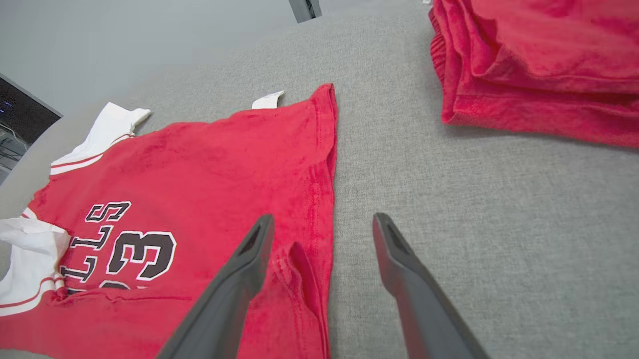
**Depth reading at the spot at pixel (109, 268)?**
About 21.7 cm from the camera.

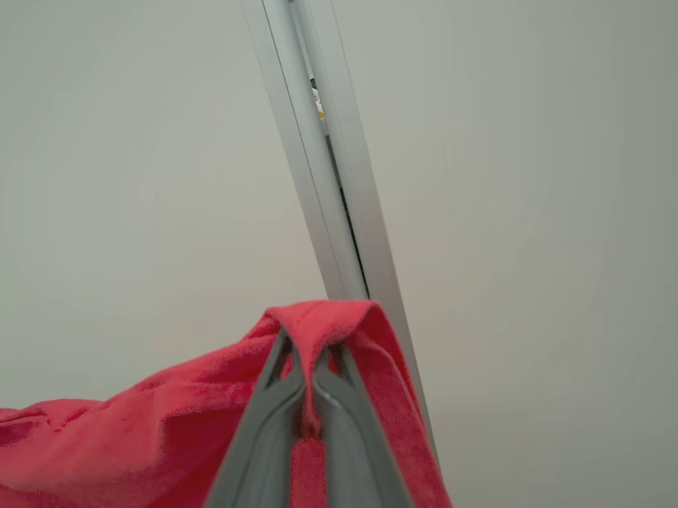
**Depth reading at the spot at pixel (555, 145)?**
About 30.8 cm from the camera.

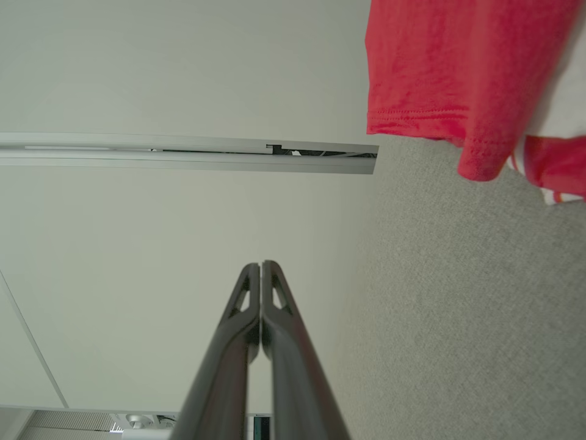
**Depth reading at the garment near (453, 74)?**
About 17.6 cm from the camera.

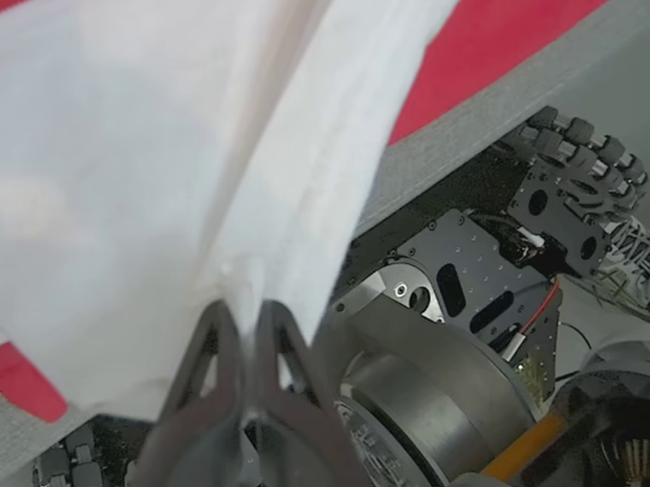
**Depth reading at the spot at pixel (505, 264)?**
About 63.2 cm from the camera.

